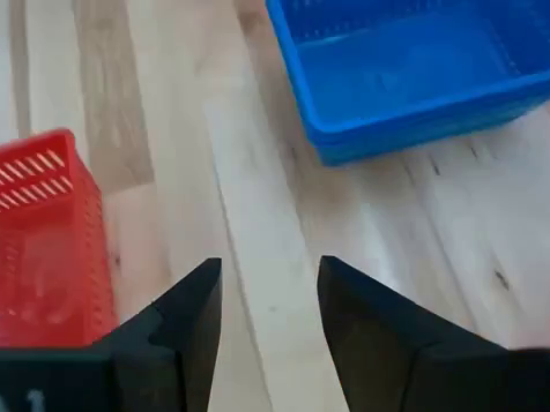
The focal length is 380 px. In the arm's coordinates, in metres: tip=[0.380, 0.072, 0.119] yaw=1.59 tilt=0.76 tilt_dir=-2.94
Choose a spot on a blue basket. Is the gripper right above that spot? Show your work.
Blue basket: at (428, 64)
Spot straight below the gripper: (288, 319)
Offset right in the picture ≈ 0.107 m
Offset up in the picture ≈ 0.171 m
Picture right, in the arm's axes = (cos(yaw), sin(yaw)) = (cos(1.59), sin(1.59)) = (-0.019, 1.000)
Picture up, in the arm's axes = (-sin(yaw), cos(yaw)) = (-1.000, -0.019)
Move = offset right × picture right + offset up × picture up = 0.107 × (-0.019, 1.000) + 0.171 × (-1.000, -0.019) = (-0.173, 0.104) m
Goal = tip + move = (0.380, 0.072) + (-0.173, 0.104) = (0.207, 0.176) m
Distance to move = √((-0.173)² + 0.104²) = 0.202 m
Lined up (within 0.02 m)? 0.202 ≥ 0.02, so no
